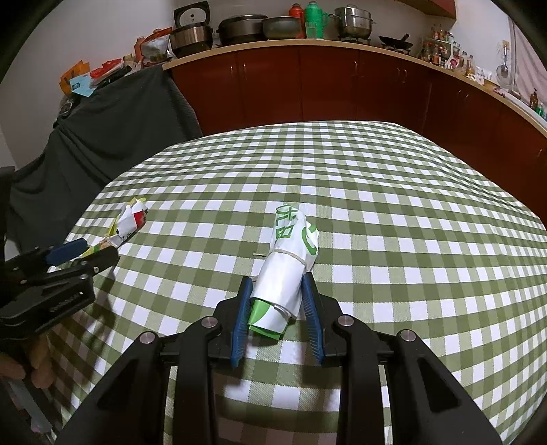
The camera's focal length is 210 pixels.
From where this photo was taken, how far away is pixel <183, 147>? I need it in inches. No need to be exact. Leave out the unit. 14
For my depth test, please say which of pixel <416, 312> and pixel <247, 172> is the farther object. pixel <247, 172>
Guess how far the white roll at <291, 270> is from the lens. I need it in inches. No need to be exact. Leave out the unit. 5
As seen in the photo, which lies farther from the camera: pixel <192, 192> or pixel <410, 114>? pixel <410, 114>
